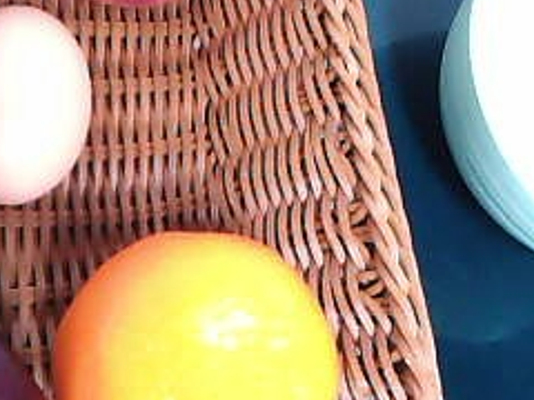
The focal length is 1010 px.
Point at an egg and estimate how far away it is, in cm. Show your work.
Location: (16, 103)
Opposite edges: (14, 7), (14, 203)
Apparent span = 203 - 7 = 196 px
Actual span ~ 5.7 cm
Distance from the camera = focal length * actual span / apparent span = 1010 * 5.7 / 196 = 29.4 cm
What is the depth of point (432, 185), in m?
0.382
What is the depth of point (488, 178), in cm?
34.0
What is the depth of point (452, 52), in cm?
35.0
